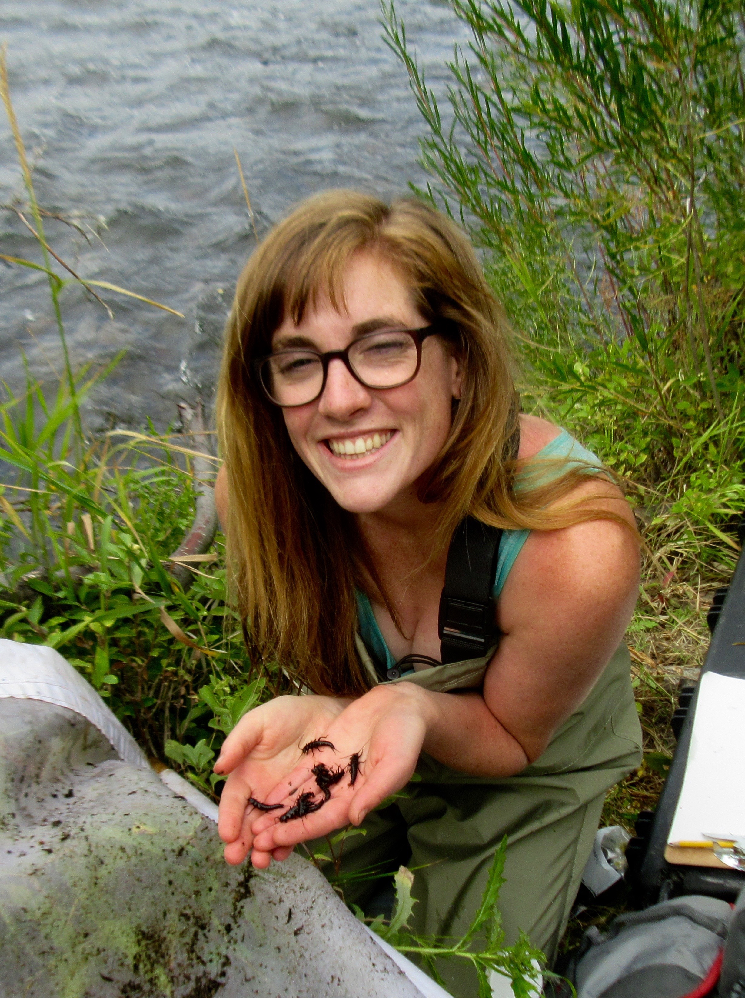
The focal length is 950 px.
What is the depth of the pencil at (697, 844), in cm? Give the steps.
Edge pixels: (667, 843), (734, 843)
Physical size across the line of sight ≈ 5.0 cm
Size in pixels = 734 − 667 = 67 px
Distance = focal length × physical size / size in pixels = 950 × 5.0 / 67 = 70.9 cm
